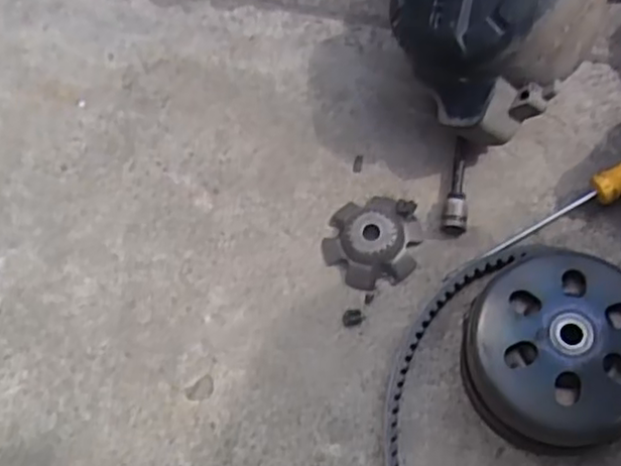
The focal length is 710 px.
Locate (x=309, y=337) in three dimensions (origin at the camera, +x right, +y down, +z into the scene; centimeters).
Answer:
(0.0, 8.4, 57.2)

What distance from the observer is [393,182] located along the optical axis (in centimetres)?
61.0

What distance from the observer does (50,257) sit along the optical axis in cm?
62.8

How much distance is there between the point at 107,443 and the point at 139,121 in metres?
0.293

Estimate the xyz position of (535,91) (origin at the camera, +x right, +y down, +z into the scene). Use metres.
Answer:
(0.178, -0.112, 0.546)

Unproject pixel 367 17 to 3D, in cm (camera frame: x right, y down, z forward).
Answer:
(5.6, -20.6, 67.9)

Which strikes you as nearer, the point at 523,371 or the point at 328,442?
the point at 523,371

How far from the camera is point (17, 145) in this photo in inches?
26.88

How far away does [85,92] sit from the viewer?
702 millimetres

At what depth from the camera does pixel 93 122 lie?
689mm

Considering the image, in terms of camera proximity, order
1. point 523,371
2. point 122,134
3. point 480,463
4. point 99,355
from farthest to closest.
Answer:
point 122,134 → point 99,355 → point 480,463 → point 523,371

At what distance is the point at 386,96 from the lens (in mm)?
648

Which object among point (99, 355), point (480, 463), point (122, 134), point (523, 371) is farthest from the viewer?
point (122, 134)

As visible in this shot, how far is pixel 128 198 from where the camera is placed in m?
0.646

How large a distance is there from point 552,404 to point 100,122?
1.569ft

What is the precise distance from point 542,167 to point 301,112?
221 mm

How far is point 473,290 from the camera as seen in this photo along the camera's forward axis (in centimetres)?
56.2

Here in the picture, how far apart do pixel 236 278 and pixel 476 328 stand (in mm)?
212

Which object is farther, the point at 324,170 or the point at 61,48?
the point at 61,48

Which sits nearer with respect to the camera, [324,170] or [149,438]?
[149,438]

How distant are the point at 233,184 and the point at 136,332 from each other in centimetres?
15.1

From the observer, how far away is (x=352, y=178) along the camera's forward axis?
618 mm

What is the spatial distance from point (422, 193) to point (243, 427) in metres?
0.241
